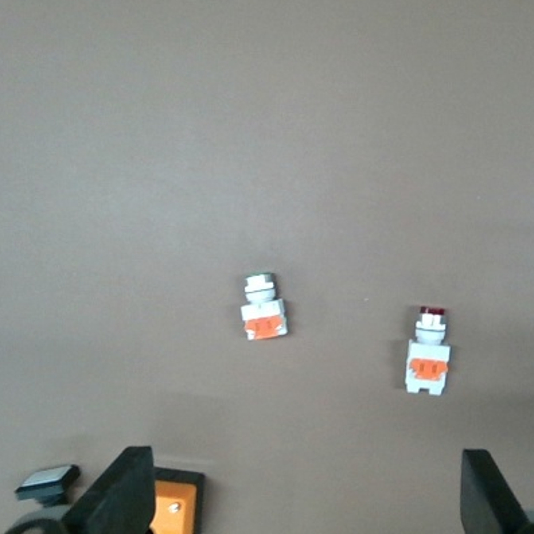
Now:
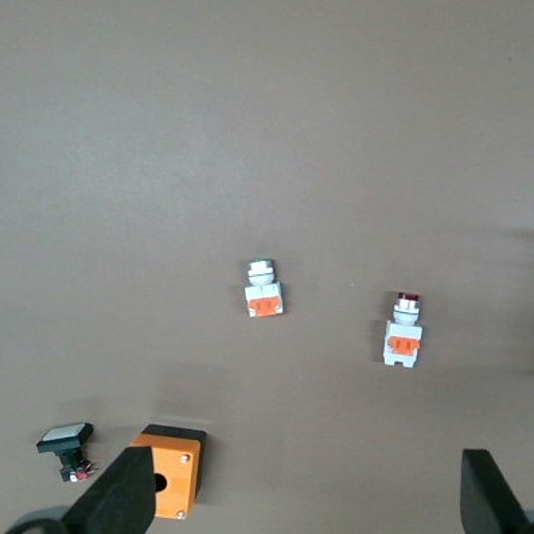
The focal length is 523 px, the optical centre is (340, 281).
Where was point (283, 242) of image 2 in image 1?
[285, 253]
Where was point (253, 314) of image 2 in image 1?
[252, 336]
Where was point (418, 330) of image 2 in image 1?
[446, 350]
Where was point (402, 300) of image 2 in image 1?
[425, 315]
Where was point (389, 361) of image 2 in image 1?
[412, 387]
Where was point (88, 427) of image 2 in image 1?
[74, 469]
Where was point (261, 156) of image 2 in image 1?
[257, 157]
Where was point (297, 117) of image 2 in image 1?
[296, 111]
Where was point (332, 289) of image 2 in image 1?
[343, 305]
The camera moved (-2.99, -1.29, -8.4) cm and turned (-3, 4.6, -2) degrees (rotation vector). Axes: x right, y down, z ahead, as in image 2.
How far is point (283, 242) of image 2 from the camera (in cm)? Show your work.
In image 1: (285, 253)
Lens distortion: small
Corrected for the turn = (285, 253) rotated by (3, -4.6, 2) degrees = (243, 222)
Shift in x = 243 - 283 = -40 px
Pixels from centre = 243 - 340 = -97 px
Depth = (focal length * move right - pixels from centre * move ahead) / shift = (523 * (-2.99) - (-97) * (-8.4)) / (-40) = (-1563.77 - 814.8) / (-40) = -2378.57 / (-40) = 59.5 cm
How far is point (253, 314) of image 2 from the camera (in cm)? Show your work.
In image 1: (252, 336)
Lens distortion: small
Corrected for the turn = (252, 336) rotated by (3, -4.6, 2) degrees = (207, 305)
Shift in x = 207 - 253 = -46 px
Pixels from centre = 207 - 340 = -133 px
Depth = (focal length * move right - pixels from centre * move ahead) / shift = (523 * (-2.99) - (-133) * (-8.4)) / (-46) = (-1563.77 - 1117.2) / (-46) = -2680.97 / (-46) = 58.3 cm
